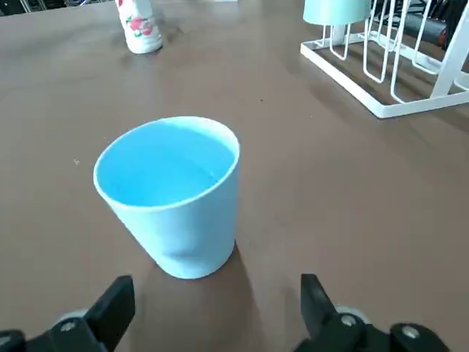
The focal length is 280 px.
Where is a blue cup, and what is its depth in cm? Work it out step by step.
Location: (165, 176)
Edge pixels: (162, 268), (168, 118)
Size in the image = √((168 − 162)² + (268 − 118)²) = 150 px
True size ≈ 9.5 cm
Distance from the camera = focal length × true size / size in the image = 280 × 9.5 / 150 = 17.7 cm
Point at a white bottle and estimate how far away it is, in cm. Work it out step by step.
Location: (135, 12)
Edge pixels: (124, 28), (154, 20)
Size in the image = √((154 − 124)² + (28 − 20)²) = 31 px
True size ≈ 5.7 cm
Distance from the camera = focal length × true size / size in the image = 280 × 5.7 / 31 = 51.5 cm
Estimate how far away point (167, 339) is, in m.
0.160
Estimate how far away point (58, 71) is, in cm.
49.9
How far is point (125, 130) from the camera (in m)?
0.330
